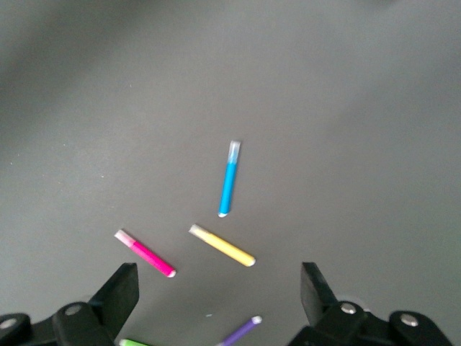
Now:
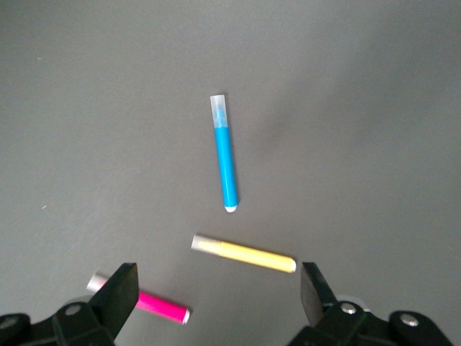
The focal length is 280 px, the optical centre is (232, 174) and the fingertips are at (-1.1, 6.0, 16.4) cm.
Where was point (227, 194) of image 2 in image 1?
[222, 205]
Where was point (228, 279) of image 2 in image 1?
[207, 258]
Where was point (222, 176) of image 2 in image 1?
[222, 193]
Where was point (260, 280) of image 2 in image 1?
[227, 265]
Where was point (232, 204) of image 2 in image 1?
[224, 212]
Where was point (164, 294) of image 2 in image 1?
[161, 255]
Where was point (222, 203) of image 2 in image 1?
[217, 210]
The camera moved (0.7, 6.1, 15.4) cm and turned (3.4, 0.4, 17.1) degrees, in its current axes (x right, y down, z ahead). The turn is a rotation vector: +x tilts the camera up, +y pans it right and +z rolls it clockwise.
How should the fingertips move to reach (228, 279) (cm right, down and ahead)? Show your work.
Same point in image 1: (207, 258)
Lens distortion: small
Corrected for the turn = (207, 258) rotated by (-3.4, -0.4, -17.1) degrees = (233, 280)
Shift in x = 233 - 228 = 5 px, too small to triangulate
Estimated depth ~ 35.8 cm
Right of the camera = (x - centre x) * depth / focal length = (228 - 232) * 35.8 / 280 = -0.5 cm
Down from the camera = (y - centre y) * depth / focal length = (279 - 174) * 35.8 / 280 = 13.4 cm
From the fingertips = (right, down, depth) - fingertips = (-0.5, 13.4, 35.8) - (-1.1, 6.0, 16.4) = (0.6, 7.4, 19.4) cm
Between the fingers? no
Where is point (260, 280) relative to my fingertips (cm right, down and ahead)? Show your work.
Same point in image 1: (227, 265)
Lens distortion: small
Corrected for the turn = (227, 265) rotated by (-3.4, -0.4, -17.1) degrees = (255, 281)
Shift in x = 255 - 260 = -5 px, too small to triangulate
Estimated depth ~ 36.1 cm
Right of the camera = (x - centre x) * depth / focal length = (260 - 232) * 36.1 / 280 = 3.6 cm
Down from the camera = (y - centre y) * depth / focal length = (280 - 174) * 36.1 / 280 = 13.7 cm
From the fingertips = (right, down, depth) - fingertips = (3.6, 13.7, 36.1) - (-1.1, 6.0, 16.4) = (4.7, 7.7, 19.7) cm
Between the fingers? no
